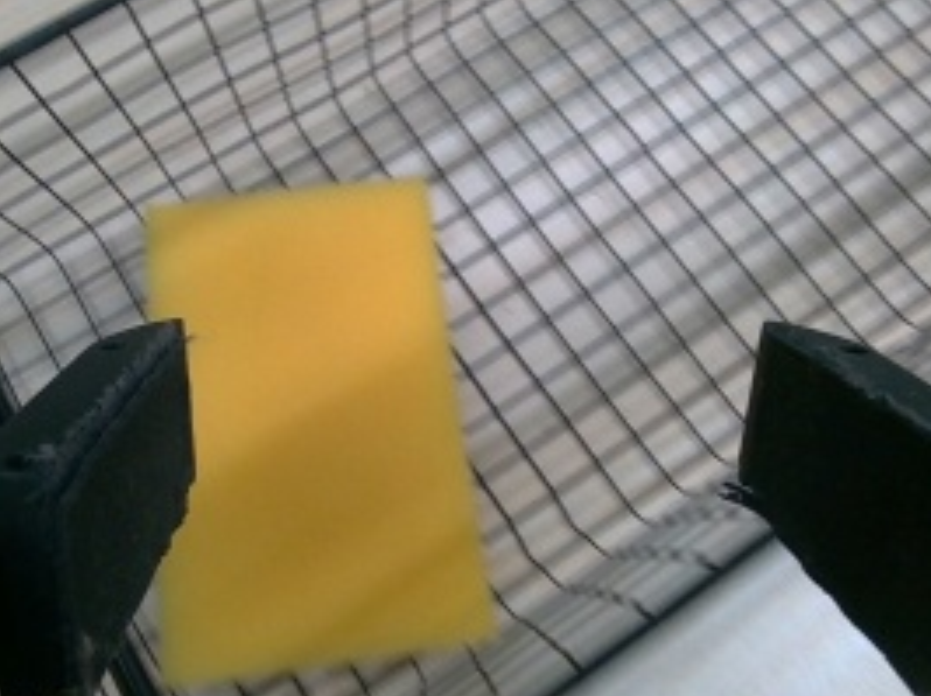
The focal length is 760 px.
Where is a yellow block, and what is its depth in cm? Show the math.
Position in the image: (323, 568)
Endpoints: (272, 193), (330, 662)
Span in the image = sqrt((330 - 272)^2 + (662 - 193)^2) = 473 px
Actual span: about 10.7 cm
Depth = focal length * actual span / span in the image = 760 * 10.7 / 473 = 17.2 cm
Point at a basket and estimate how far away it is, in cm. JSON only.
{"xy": [750, 110], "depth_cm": 22.2}
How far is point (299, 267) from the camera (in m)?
0.180
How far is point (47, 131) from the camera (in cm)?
22.5
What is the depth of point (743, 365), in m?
0.203
